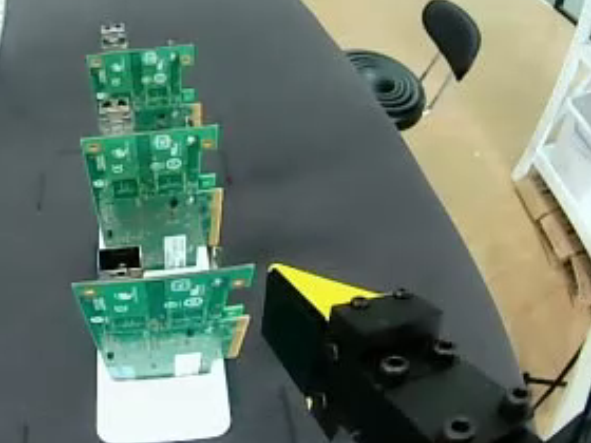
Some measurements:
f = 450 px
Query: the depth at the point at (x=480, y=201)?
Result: Approximately 144.8 centimetres.
